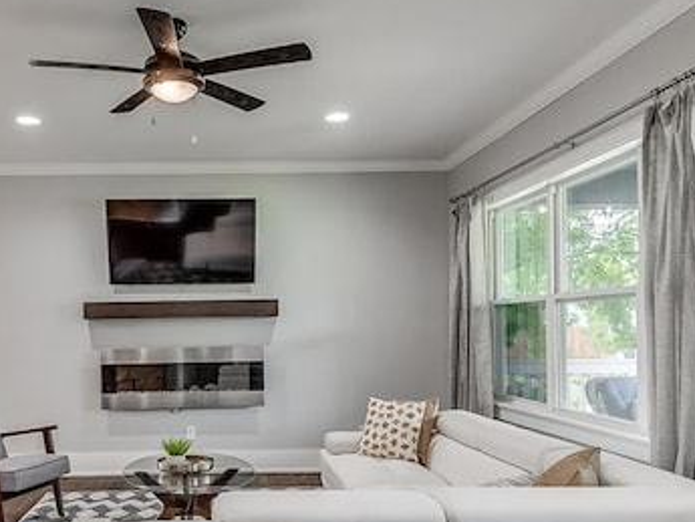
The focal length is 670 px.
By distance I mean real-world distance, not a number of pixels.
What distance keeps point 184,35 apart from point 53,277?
127 inches

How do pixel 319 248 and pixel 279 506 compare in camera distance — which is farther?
pixel 319 248

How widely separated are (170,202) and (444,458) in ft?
10.1

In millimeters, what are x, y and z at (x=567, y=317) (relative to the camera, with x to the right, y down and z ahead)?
(1319, 360, 4426)

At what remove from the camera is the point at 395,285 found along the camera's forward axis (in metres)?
6.12

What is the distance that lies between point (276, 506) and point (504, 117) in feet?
12.2

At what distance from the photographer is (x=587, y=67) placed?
4.01m

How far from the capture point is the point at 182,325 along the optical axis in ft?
18.8

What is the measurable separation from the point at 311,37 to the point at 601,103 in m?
1.64

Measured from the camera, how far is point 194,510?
3779mm

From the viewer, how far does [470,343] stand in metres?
5.41

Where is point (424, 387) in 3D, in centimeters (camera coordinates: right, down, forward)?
(65, 113, 610)

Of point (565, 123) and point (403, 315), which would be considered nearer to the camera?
point (565, 123)

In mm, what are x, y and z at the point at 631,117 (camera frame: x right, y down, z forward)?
(1377, -700, 3676)

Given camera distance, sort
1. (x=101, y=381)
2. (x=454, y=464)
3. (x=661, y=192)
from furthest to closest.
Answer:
(x=101, y=381) → (x=454, y=464) → (x=661, y=192)

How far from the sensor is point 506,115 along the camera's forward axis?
4952 millimetres

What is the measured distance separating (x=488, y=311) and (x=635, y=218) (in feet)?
5.22

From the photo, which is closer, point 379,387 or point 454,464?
point 454,464

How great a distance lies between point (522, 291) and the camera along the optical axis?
506 cm

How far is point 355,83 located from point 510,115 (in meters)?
1.30

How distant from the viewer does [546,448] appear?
3.41m

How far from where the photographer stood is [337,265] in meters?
6.06

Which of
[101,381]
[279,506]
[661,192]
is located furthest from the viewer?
[101,381]
